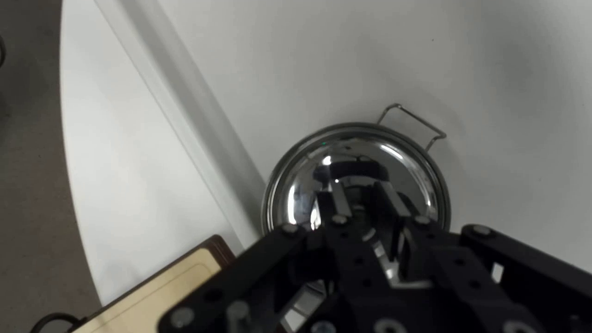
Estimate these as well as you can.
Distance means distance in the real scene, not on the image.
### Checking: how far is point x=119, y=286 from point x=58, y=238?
43.3 in

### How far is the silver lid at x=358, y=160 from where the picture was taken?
7.3 in

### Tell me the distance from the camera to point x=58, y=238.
43.9 in

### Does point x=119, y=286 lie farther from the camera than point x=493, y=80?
yes

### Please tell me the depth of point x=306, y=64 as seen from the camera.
8.4 in

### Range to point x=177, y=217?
9.3 in

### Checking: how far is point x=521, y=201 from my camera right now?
8.6 in

